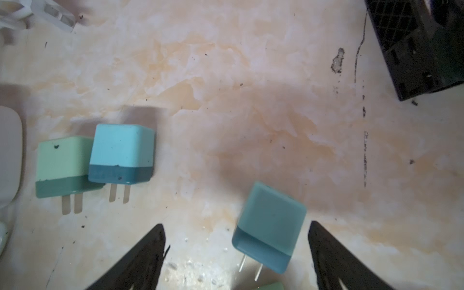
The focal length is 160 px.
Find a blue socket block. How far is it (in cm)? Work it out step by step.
Position in the image: (123, 149)
Edges: (120, 183), (123, 124)
Apparent span = √((123 − 120)² + (183 − 124)²) = 59 px
True span ≈ 4.4 cm
Distance from the camera = focal length × true span ÷ apparent span = 160 × 4.4 ÷ 59 = 11.9 cm
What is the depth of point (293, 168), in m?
0.138
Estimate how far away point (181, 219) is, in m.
0.144
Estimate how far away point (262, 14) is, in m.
0.154
